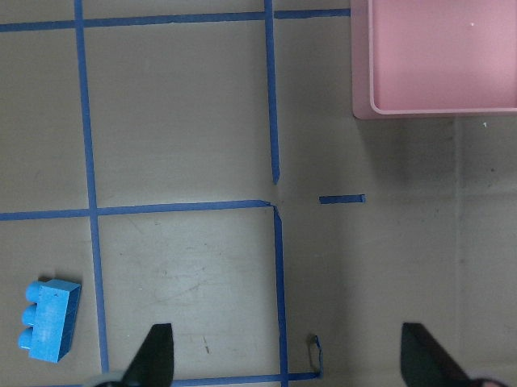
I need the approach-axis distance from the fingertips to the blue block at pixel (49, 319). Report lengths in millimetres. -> About 291 mm.
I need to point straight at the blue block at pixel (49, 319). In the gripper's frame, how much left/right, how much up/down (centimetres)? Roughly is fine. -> 28 cm to the left; 13 cm down.
